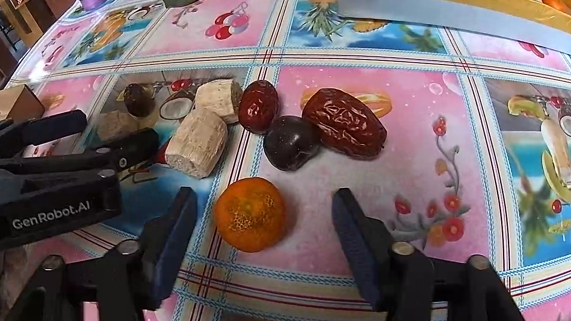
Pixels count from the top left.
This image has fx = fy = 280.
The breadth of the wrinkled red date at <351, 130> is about 3 cm.
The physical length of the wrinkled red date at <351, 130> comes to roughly 4 cm.
